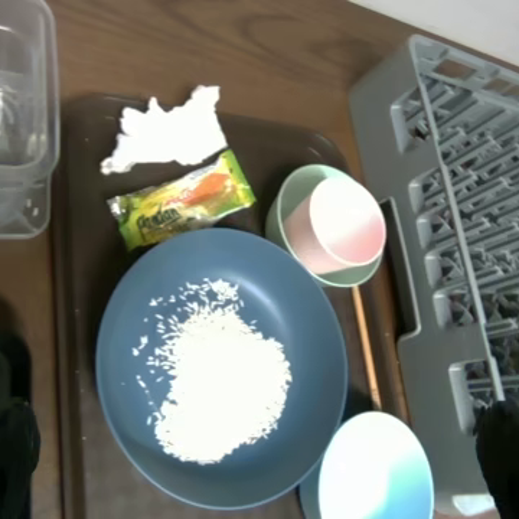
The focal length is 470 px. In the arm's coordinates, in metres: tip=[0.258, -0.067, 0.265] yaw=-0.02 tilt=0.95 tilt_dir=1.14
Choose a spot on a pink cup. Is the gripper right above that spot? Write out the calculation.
Pink cup: pixel (335, 224)
Going straight down, the gripper lands at: (61, 440)
Gap right in the picture ≈ 0.177 m
Gap up in the picture ≈ 0.171 m
Picture right, in the arm's axes = (cos(yaw), sin(yaw)) = (cos(-0.02), sin(-0.02)) = (1.000, -0.020)
Picture up, in the arm's axes = (-sin(yaw), cos(yaw)) = (0.020, 1.000)
Move = gap right · picture right + gap up · picture up = 0.177 · (1.000, -0.020) + 0.171 · (0.020, 1.000) = (0.180, 0.167) m
Target = tip + move = (0.258, -0.067) + (0.180, 0.167) = (0.438, 0.100) m
Length of the move = √(0.180² + 0.167²) = 0.246 m
Lined up (within 0.02 m)? 0.246 ≥ 0.02, so no
